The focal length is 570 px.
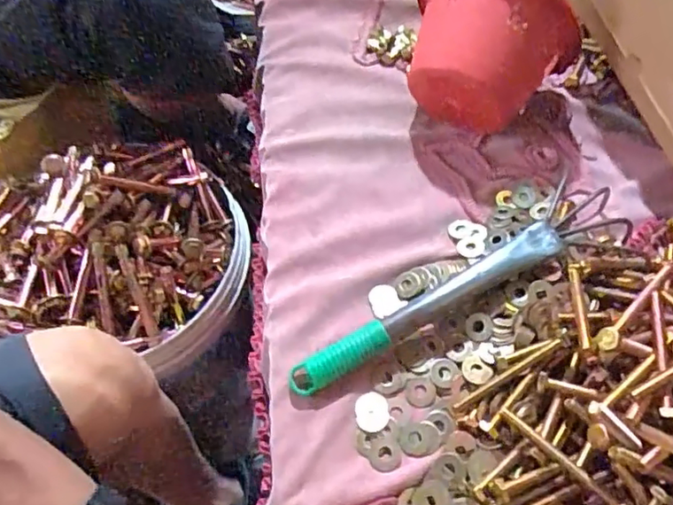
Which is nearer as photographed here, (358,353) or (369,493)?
(369,493)

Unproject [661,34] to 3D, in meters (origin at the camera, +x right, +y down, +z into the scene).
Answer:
(0.307, -0.206, 0.513)

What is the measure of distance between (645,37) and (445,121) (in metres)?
0.208

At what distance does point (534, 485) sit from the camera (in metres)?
0.409

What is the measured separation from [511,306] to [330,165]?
0.780 feet

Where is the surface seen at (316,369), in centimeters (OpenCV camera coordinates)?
(-1.6, 9.5, 46.4)

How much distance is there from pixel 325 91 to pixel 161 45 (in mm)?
259

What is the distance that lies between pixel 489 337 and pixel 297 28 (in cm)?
45.0

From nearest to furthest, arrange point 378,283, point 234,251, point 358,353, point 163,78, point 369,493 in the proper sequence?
point 369,493 < point 358,353 < point 378,283 < point 234,251 < point 163,78

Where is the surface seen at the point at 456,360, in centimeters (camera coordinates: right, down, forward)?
(10.3, 9.2, 47.7)

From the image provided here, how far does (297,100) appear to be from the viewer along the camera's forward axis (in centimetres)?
65.5

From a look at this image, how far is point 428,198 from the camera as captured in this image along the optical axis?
577mm

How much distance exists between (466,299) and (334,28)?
39.7cm

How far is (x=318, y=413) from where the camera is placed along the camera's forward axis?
46.0 cm

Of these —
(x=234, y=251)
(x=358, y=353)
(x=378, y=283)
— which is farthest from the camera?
(x=234, y=251)

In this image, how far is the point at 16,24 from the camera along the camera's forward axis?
0.746 meters

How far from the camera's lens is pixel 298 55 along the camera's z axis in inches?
26.98

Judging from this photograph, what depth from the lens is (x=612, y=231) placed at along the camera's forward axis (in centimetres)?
53.7

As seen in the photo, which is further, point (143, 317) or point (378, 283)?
point (143, 317)

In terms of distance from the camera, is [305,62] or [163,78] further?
[163,78]

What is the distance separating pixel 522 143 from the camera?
0.606 meters

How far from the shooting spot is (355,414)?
0.461 m

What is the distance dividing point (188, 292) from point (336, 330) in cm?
21.5
